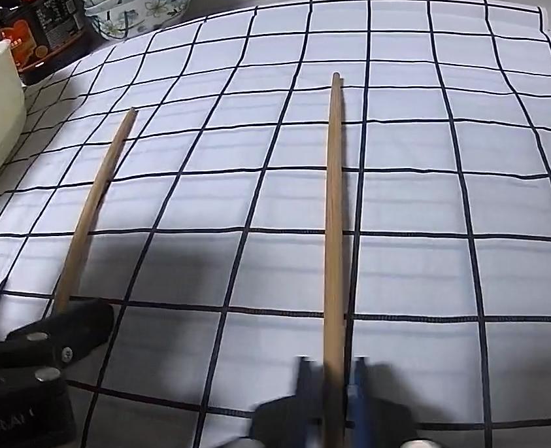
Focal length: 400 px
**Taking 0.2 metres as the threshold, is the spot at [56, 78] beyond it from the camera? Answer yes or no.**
Yes.

